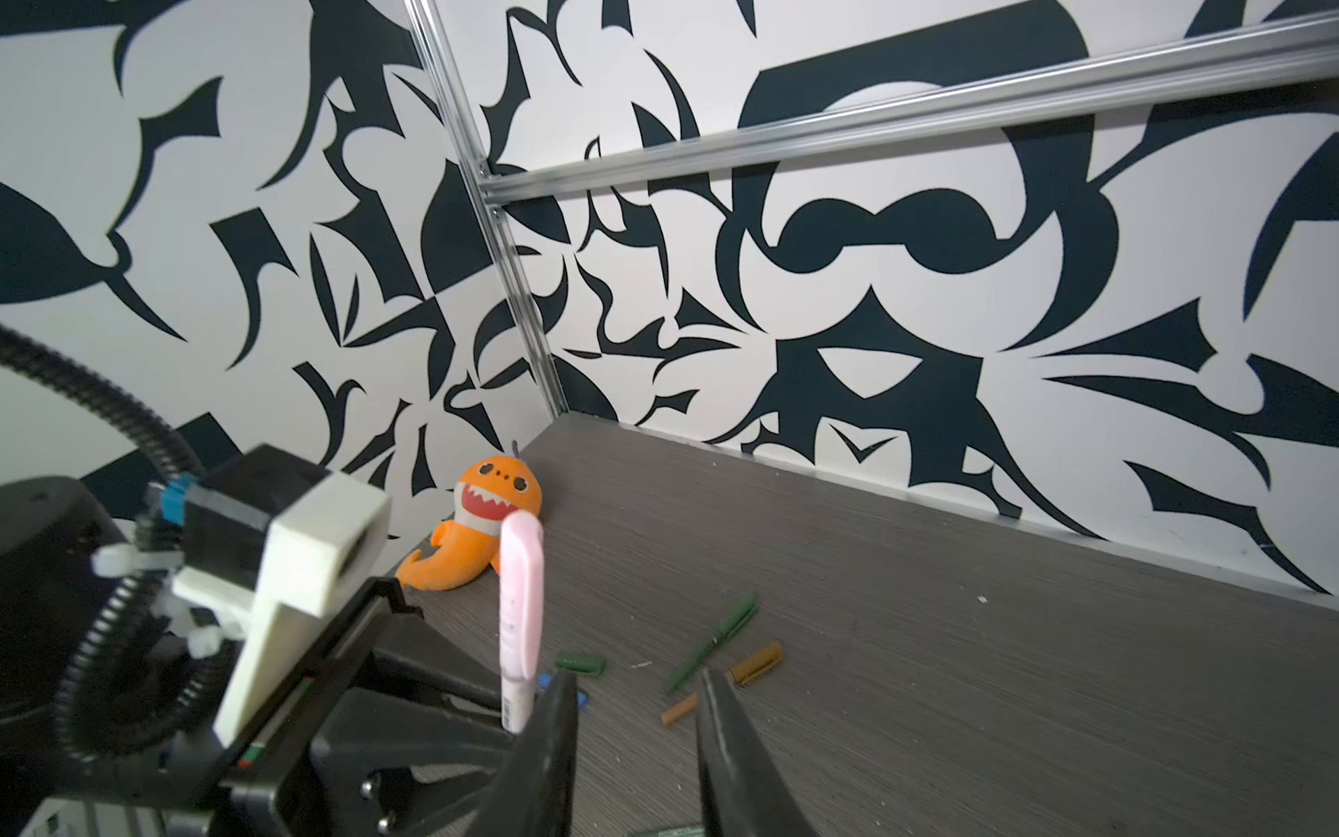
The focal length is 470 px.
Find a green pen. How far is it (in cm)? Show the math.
Position in the image: (746, 608)
Edges: (667, 692), (756, 598)
Size in pixels = √((756 − 667)² + (692 − 598)²) = 129 px
Physical size ≈ 13.3 cm
Distance = focal length × physical size / size in pixels = 470 × 13.3 / 129 = 48.5 cm
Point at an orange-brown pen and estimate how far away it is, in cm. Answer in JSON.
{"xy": [764, 660], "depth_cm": 46.9}
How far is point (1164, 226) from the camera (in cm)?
37.7
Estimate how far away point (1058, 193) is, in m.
0.402
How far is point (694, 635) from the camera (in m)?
0.518
